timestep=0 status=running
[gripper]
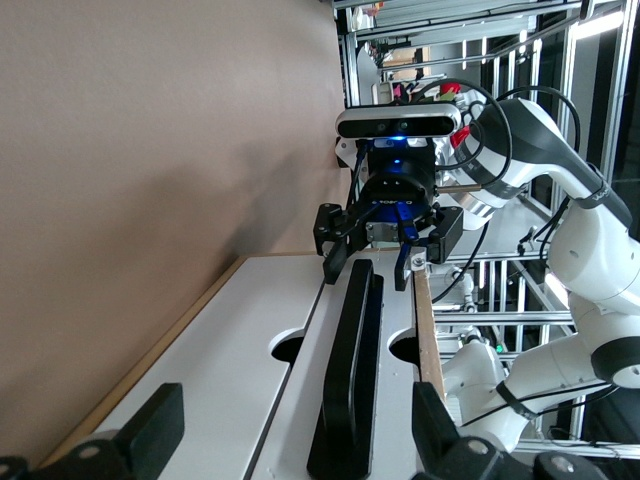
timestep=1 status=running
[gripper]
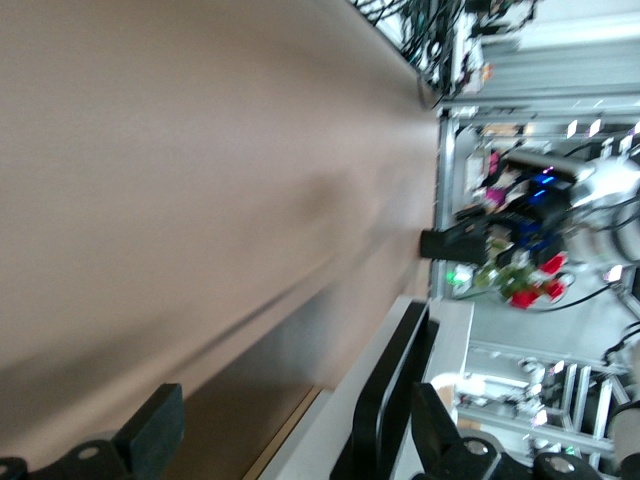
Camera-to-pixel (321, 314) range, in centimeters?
~50.9 cm
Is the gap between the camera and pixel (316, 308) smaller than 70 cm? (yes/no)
yes
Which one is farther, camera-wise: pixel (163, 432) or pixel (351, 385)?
pixel (351, 385)
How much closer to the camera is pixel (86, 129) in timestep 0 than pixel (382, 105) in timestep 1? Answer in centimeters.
45.3 cm
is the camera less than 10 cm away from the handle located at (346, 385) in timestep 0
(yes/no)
no
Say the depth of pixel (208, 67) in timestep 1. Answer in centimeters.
~27.2 cm
